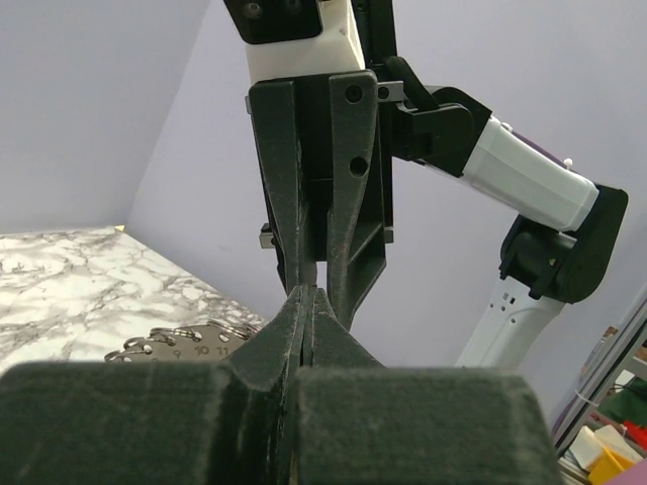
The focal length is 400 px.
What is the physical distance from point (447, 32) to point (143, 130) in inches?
25.75

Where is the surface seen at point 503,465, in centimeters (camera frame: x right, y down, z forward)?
(1.3, 1.6, 2.9)

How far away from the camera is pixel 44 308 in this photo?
0.554 metres

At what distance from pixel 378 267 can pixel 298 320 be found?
0.117 m

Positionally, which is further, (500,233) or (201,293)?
(201,293)

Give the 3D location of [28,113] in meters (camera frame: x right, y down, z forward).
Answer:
(-0.470, -0.211, 0.618)

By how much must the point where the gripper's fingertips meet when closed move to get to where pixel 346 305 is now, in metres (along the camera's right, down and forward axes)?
(0.015, 0.007, 0.022)

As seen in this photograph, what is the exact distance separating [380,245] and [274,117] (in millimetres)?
87

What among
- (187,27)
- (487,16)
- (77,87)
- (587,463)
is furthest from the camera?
(587,463)

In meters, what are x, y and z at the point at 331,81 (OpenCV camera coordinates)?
(0.002, -0.075, 0.177)

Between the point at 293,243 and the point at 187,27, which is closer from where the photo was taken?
the point at 293,243

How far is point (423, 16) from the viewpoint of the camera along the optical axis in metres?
0.735

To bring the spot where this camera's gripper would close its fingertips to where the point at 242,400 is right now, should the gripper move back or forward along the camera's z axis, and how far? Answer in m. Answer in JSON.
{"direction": "back", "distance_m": 0.106}

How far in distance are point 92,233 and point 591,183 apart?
0.878m

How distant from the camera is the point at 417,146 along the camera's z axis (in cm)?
28.3

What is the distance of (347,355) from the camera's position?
0.085 meters

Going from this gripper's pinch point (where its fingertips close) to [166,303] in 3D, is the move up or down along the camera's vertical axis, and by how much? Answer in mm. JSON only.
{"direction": "down", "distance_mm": 83}

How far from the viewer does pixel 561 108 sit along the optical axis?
704mm

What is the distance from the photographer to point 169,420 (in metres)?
0.031

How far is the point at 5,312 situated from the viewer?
512mm

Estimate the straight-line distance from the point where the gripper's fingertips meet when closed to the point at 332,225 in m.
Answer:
0.040

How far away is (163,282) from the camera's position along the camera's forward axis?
78.6 centimetres

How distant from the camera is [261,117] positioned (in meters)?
0.184

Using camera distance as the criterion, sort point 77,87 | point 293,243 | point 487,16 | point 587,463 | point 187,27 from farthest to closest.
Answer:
1. point 587,463
2. point 187,27
3. point 487,16
4. point 77,87
5. point 293,243

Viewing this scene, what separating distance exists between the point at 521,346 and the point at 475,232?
13.95 inches

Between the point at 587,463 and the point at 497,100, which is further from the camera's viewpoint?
the point at 587,463

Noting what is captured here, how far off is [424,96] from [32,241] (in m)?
0.726
